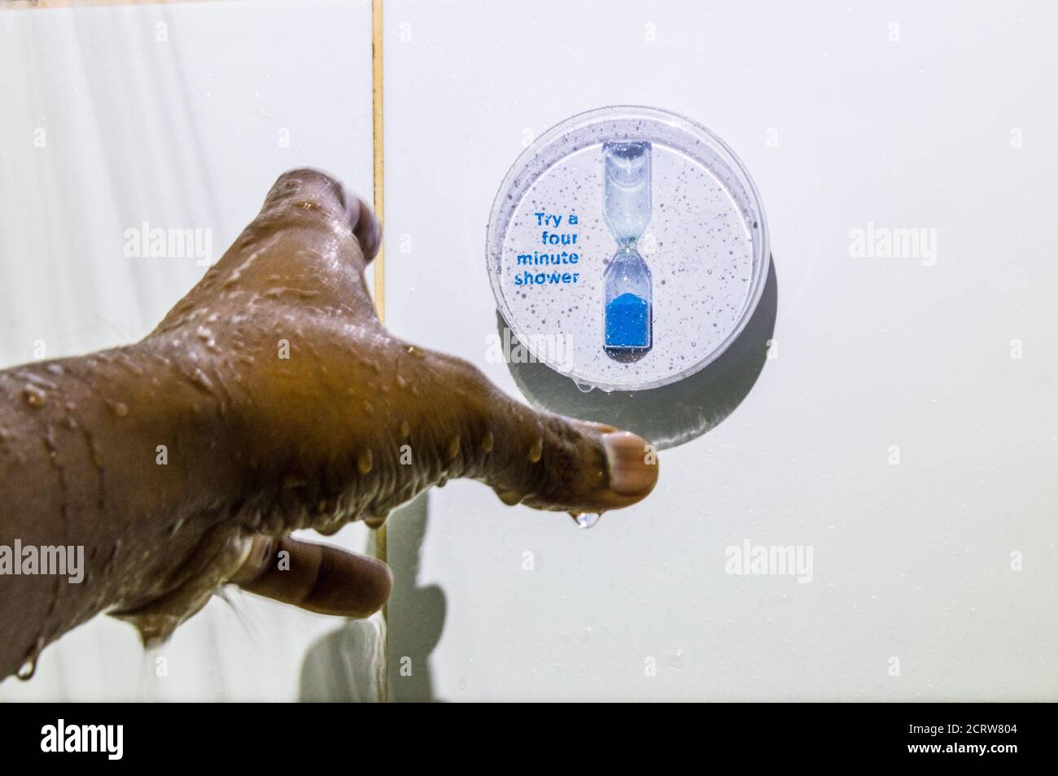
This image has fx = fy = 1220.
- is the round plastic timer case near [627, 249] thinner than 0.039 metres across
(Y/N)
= N.
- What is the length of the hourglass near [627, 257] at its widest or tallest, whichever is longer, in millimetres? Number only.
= 57
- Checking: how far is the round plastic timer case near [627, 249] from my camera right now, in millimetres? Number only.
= 319
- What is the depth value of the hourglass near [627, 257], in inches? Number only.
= 12.6
